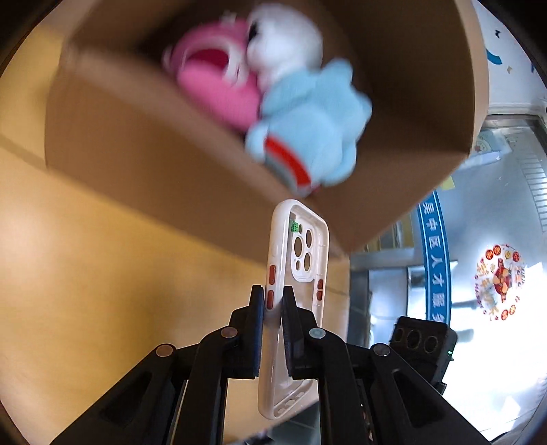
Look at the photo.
**Question:** Tell me whether the spot at pixel (418, 197) is closer to the camera than the spot at pixel (140, 240). Reply YES or NO.
**Answer:** NO

**Question:** Tell me how far into the scene the spot at pixel (399, 234) sits, measured from the camera. Report lengths in cm. Just the number.
**Answer:** 79.1

**Question:** What's the z-distance of the spot at pixel (347, 287) from the camera? Report lengths in cm. Just the number.
**Answer:** 85.4

**Question:** Measure how much further back the spot at pixel (174, 318) is relative to the spot at pixel (102, 154). Report lengths in cm. Just the number.
**Answer:** 13.6

